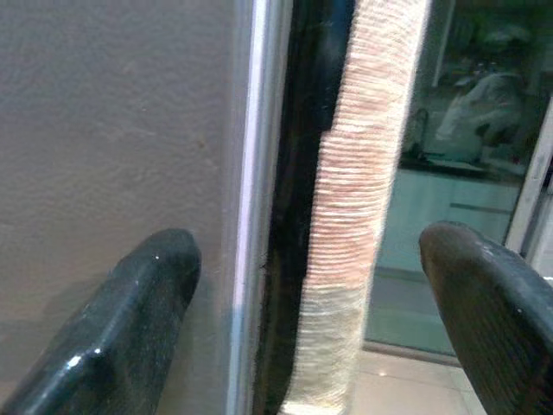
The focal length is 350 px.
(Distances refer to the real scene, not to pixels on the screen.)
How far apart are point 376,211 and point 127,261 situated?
7.3 centimetres

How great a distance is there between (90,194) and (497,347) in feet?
0.368

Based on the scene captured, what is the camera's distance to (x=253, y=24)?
3.52 inches

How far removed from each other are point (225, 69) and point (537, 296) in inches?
3.42

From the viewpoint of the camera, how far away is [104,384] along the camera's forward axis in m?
0.057

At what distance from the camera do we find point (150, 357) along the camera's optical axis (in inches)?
2.75

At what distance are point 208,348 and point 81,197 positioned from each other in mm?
65

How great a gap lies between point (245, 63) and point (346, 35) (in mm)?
27

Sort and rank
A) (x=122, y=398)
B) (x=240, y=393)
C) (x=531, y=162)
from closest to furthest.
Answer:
(x=122, y=398), (x=240, y=393), (x=531, y=162)

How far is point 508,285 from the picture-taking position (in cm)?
6.6

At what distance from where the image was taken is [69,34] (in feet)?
0.309

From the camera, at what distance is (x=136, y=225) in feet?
0.359

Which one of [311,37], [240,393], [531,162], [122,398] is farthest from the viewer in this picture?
[531,162]

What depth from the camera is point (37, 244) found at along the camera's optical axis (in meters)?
0.114

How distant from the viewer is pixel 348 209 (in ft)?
0.353

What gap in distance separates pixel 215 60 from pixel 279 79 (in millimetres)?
19

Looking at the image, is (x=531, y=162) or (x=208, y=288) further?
(x=531, y=162)

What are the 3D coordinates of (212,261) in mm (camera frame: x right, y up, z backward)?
(-21, -17, -111)

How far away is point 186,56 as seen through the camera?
95 millimetres

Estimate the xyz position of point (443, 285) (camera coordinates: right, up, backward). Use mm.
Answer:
(40, -19, -87)

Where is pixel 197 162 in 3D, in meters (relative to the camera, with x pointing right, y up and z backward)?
(-0.024, 0.013, -0.103)

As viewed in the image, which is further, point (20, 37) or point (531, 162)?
point (531, 162)

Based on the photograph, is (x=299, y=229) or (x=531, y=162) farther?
(x=531, y=162)
